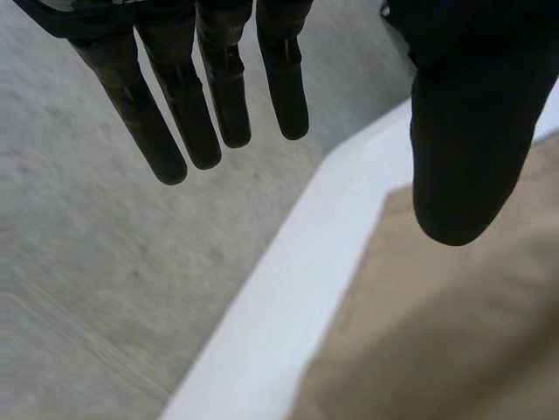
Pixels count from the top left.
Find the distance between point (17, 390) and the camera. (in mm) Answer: ~381 mm
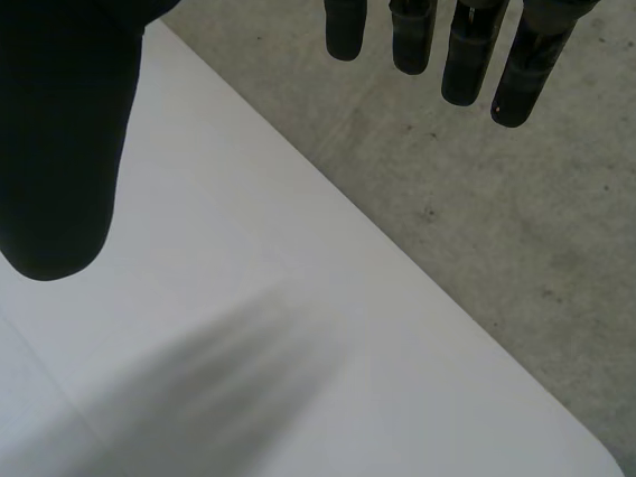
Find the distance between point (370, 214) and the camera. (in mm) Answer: ~727 mm
